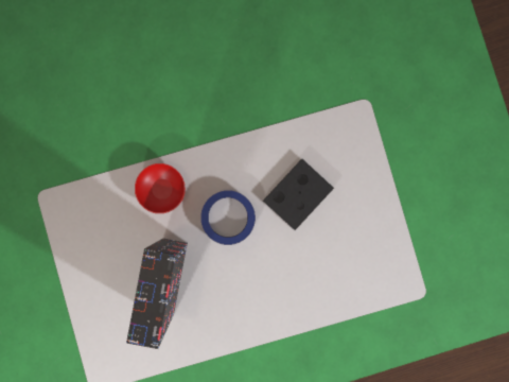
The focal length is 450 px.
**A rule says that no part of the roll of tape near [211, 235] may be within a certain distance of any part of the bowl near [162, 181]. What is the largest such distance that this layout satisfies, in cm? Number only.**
4

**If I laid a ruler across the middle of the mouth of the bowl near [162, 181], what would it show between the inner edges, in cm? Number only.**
9

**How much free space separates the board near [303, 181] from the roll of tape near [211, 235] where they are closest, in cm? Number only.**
2

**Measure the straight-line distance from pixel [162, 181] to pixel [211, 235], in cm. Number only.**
14

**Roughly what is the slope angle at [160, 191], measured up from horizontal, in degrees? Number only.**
0

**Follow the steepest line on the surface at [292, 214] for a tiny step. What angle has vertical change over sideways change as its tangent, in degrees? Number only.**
1

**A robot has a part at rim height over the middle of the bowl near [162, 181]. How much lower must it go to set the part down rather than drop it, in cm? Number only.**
3

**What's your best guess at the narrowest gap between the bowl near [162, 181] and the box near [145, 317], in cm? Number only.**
5

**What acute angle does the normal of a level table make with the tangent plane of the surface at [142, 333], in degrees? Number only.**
90

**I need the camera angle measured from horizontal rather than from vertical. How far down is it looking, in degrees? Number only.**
86

